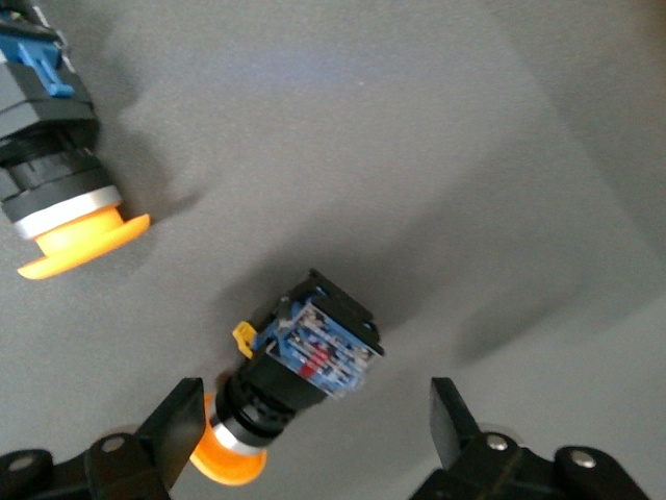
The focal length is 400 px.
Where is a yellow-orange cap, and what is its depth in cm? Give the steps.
Position in the image: (77, 242)
Edge pixels: (74, 221), (90, 260)
Span in the image = sqrt((90 - 74)^2 + (260 - 221)^2) = 42 px
True span: about 1.2 cm
Depth = focal length * true span / span in the image = 400 * 1.2 / 42 = 11.4 cm
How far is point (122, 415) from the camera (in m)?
0.17
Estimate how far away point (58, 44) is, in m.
0.12
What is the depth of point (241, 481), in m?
0.15
